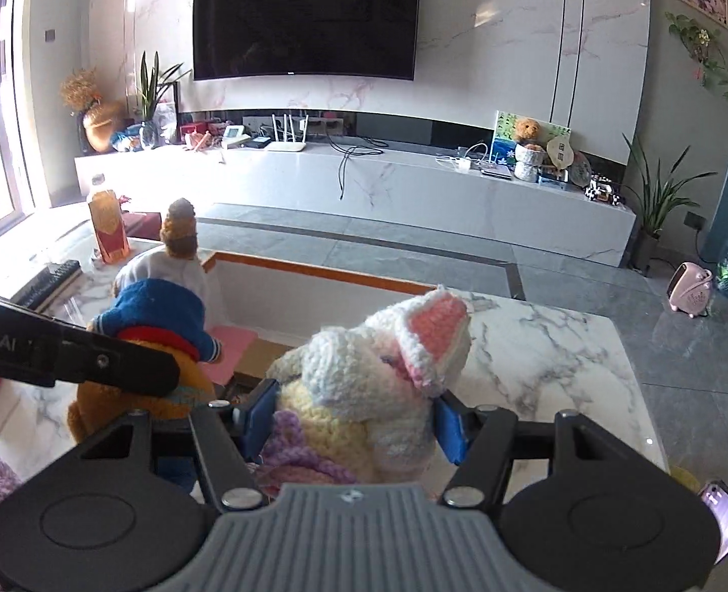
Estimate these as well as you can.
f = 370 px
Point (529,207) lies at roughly 155.7 centimeters from the camera.
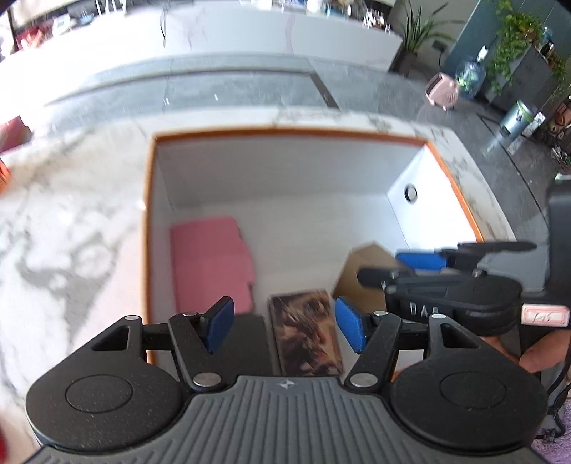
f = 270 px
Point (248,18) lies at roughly 100.5 centimeters from the camera.
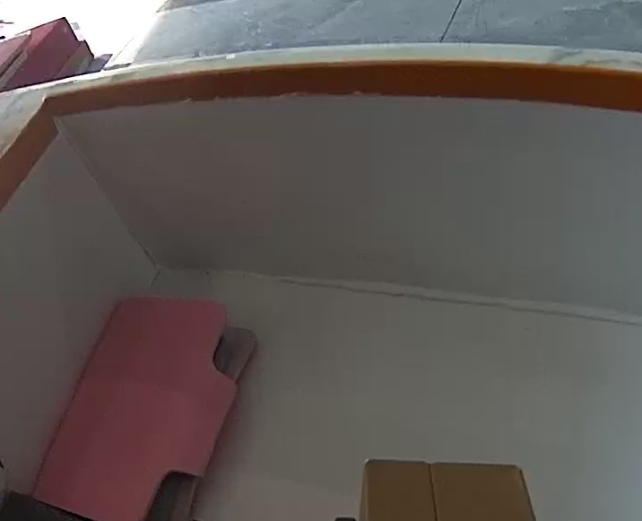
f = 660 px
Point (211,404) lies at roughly 24.3 centimeters from the camera.
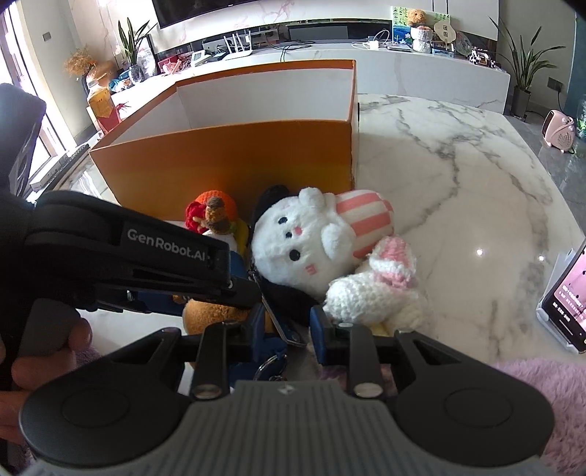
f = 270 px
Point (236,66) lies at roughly 143.7 centimeters from the camera.
